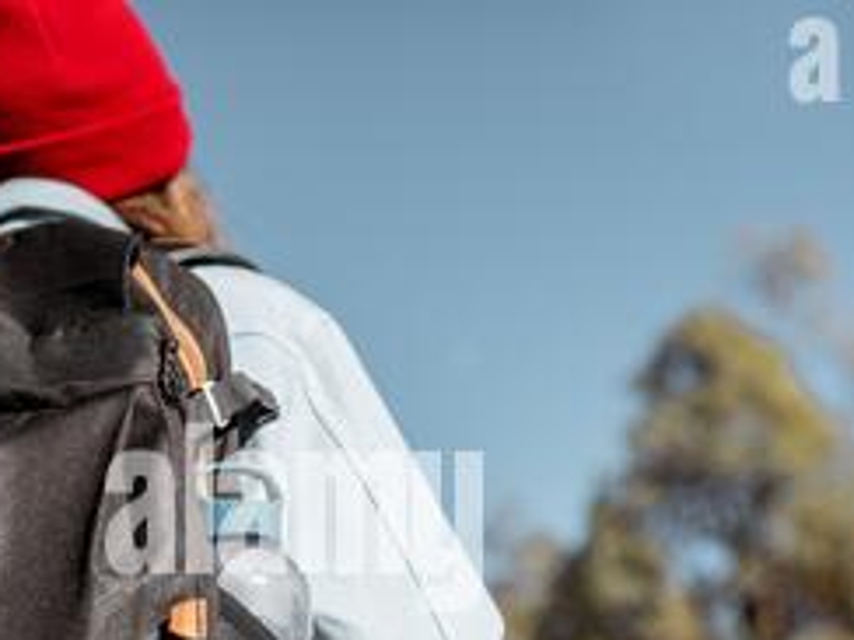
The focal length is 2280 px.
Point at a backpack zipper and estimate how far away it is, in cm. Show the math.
Pixel: (176, 333)
Edge pixels: (138, 264), (204, 386)
Size in pixels = √((204 - 138)² + (386 - 264)²) = 139 px
Physical size ≈ 8.4 cm
Depth = focal length × physical size / size in pixels = 2280 × 8.4 / 139 = 137.8 cm
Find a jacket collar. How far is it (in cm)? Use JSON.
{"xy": [43, 201], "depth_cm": 151.7}
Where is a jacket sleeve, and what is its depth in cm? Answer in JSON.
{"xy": [376, 589], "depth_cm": 140.4}
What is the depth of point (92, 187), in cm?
155.8
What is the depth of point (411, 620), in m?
1.409
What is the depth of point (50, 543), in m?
1.317
